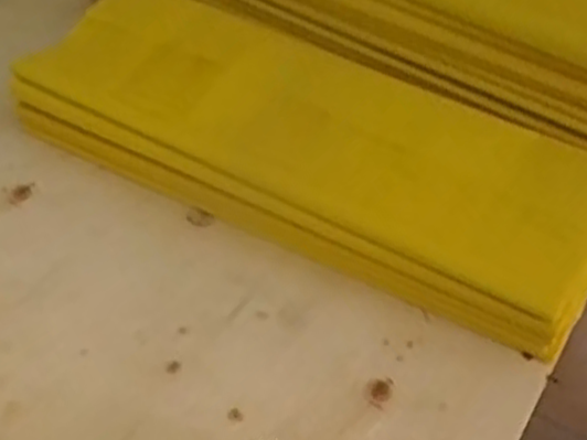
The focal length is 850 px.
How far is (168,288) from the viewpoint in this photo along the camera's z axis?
0.487 meters

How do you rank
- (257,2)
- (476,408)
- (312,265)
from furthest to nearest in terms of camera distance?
(257,2) > (312,265) > (476,408)

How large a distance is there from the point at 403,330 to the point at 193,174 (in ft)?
0.506

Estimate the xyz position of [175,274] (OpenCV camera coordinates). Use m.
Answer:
(-0.068, 0.031, 0.494)

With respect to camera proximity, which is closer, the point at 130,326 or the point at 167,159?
the point at 130,326

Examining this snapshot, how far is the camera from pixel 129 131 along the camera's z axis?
52.0 cm

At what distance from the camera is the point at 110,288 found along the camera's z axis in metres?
0.484

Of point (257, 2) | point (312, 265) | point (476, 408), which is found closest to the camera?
point (476, 408)

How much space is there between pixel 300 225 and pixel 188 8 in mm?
192

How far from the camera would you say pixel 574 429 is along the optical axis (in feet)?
2.899

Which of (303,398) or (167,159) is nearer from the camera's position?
(303,398)

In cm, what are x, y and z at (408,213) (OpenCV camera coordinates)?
(6.5, -0.4, 47.9)

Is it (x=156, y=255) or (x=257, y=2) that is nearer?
(x=156, y=255)

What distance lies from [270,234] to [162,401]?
0.123 meters

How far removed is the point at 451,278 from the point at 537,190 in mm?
79

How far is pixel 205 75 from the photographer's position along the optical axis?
539mm

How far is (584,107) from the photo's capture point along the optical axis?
1.684 ft

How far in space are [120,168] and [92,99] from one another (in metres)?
0.045

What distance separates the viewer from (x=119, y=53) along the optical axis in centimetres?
55.8

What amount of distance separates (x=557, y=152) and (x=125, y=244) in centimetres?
25.9

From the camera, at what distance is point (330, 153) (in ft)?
1.637

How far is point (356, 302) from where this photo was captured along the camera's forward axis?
48.3cm

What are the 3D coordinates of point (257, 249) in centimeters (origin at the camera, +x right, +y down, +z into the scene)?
(-2.1, 1.8, 50.8)
